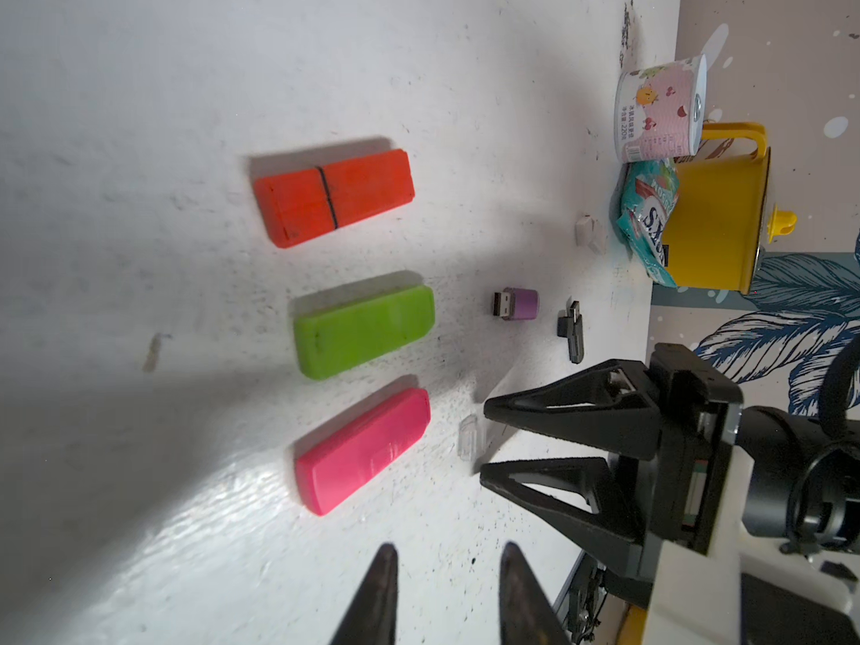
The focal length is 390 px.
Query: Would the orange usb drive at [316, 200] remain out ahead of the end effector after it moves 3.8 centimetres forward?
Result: yes
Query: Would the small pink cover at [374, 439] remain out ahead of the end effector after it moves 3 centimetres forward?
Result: yes
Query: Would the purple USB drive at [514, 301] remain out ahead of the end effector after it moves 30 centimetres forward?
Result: no
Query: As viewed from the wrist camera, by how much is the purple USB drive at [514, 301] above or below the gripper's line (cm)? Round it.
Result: up by 1
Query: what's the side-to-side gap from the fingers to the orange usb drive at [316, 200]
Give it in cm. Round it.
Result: left by 4
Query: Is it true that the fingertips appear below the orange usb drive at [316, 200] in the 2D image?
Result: yes
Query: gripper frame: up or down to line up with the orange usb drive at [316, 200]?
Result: up
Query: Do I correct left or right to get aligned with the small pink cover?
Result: left
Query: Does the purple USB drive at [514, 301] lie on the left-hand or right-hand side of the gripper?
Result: right
